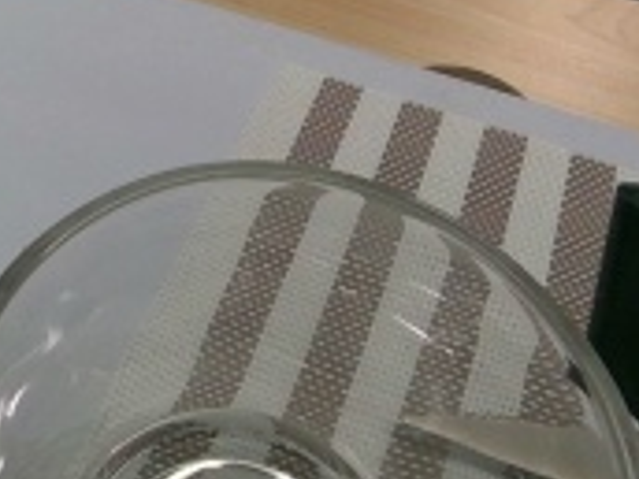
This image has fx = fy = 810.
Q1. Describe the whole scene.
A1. A large, round, clear glass object fills the lower part of the view, with a striped woven mat visible through it. The mat lies on a pale grey surface, and a light wooden surface shows at the top. Part of a very dark object is at the right edge.

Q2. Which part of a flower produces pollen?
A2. The anther

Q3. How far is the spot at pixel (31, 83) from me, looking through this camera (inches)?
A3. 8.6 in

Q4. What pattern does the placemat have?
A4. The placemat has alternating light and dark stripes with a woven texture.

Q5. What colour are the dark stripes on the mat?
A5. The dark stripes are brown.

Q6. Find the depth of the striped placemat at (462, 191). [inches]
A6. 8.6 in

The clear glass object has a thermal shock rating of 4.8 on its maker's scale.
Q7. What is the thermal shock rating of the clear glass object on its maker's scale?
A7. Its thermal shock rating is 4.8 on its maker's scale.

